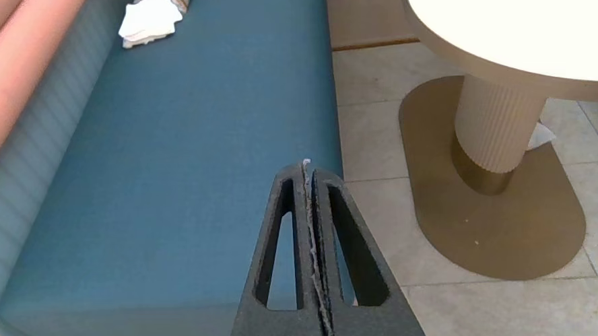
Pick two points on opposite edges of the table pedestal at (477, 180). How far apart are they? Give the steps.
Actual size ≈ 40.5 cm
Endpoints: (414, 202), (556, 154)
Size in pixels = √((556 - 414)² + (202 - 154)²) = 150 px
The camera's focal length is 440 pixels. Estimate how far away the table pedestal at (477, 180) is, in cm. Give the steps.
Depth = focal length × actual size / size in pixels = 440 × 40.5 / 150 = 118.8 cm
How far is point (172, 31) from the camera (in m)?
1.055
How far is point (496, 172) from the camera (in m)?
1.077
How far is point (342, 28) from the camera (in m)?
1.574
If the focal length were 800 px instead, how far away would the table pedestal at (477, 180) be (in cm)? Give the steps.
Depth = focal length × actual size / size in pixels = 800 × 40.5 / 150 = 216.0 cm
